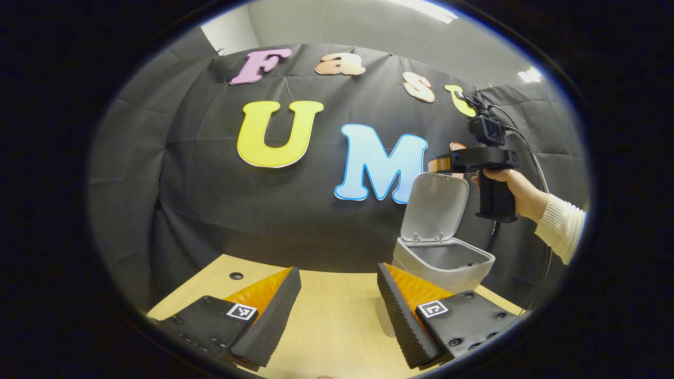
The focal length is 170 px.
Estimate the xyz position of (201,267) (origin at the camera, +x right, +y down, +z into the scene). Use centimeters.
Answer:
(-71.5, 46.6, 60.3)

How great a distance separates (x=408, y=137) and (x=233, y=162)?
2.463 feet

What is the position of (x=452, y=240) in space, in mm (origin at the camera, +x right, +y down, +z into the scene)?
(384, 182, 429)

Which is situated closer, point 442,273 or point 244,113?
point 442,273

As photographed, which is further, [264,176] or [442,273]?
[264,176]

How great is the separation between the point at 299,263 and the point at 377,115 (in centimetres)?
80.8

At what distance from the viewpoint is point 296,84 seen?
60.1 centimetres

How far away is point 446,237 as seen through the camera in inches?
17.25

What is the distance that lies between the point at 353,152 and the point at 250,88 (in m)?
0.606

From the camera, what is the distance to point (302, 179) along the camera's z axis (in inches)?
25.01

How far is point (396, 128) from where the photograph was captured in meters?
0.652

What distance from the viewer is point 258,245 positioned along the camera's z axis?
63.5cm

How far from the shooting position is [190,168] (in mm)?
561

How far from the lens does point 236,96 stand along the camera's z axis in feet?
1.886

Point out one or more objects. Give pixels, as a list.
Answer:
- cream knitted sleeve (561, 226)
- light wooden counter (337, 326)
- garbage bin (443, 263)

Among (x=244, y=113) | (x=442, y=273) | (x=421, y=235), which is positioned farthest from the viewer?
(x=244, y=113)

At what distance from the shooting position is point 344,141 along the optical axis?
64.2cm

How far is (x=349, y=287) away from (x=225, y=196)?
2.172 feet
